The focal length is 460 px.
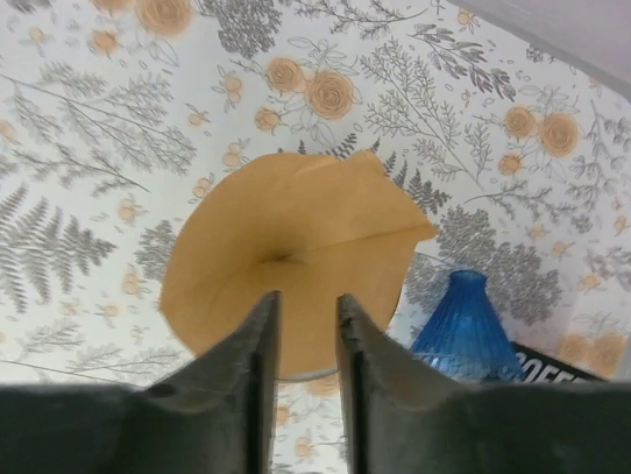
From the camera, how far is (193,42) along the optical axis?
36.8 centimetres

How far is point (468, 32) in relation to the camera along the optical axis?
1.325 feet

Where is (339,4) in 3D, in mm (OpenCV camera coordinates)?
(20, -195, 385)

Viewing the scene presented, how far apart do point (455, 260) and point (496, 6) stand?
22.5cm

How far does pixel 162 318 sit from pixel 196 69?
20.4 cm

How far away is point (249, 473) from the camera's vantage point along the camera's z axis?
85mm

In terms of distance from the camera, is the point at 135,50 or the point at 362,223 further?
the point at 135,50

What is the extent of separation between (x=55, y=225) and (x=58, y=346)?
0.097 metres

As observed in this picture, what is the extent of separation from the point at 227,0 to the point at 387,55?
139mm

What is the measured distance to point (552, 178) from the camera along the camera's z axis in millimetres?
422

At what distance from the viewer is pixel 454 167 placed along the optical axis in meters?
0.407

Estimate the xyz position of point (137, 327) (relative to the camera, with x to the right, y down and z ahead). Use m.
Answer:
(-0.145, 0.074, 0.369)

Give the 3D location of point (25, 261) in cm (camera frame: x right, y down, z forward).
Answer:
(-22.8, 1.9, 35.4)

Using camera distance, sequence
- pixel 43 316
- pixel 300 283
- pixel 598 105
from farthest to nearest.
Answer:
pixel 598 105
pixel 43 316
pixel 300 283

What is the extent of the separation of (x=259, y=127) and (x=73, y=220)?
165 millimetres

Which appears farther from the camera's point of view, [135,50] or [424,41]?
[424,41]

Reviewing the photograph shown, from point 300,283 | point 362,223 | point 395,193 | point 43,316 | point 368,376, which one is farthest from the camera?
point 43,316

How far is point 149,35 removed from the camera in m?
0.363

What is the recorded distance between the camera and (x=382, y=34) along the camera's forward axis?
39.2cm

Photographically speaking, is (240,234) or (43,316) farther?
(43,316)

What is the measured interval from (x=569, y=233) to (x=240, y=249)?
33.6 centimetres

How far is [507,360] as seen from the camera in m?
0.346

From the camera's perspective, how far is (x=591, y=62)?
0.420 metres
